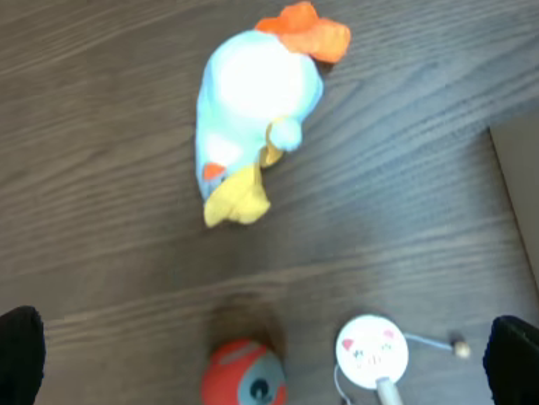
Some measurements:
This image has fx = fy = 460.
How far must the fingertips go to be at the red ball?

~8.6in

